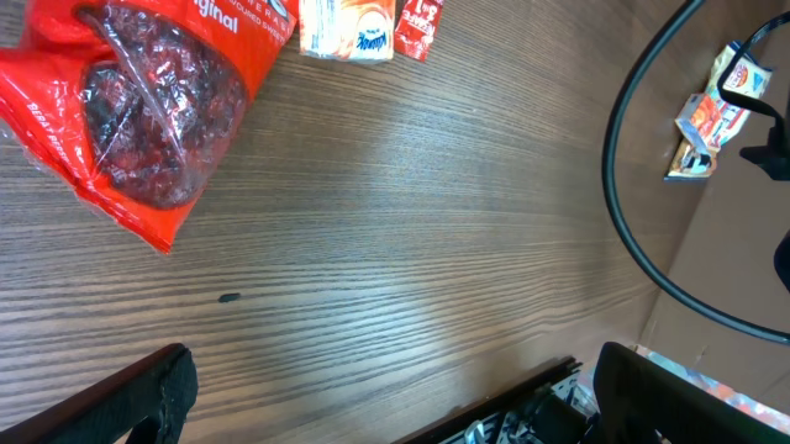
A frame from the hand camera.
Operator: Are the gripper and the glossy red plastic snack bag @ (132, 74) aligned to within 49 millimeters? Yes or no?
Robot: no
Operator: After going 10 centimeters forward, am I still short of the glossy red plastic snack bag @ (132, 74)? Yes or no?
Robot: no
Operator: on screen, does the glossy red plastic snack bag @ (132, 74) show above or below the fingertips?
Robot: above
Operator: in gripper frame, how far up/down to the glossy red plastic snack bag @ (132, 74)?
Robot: up: 58 millimeters
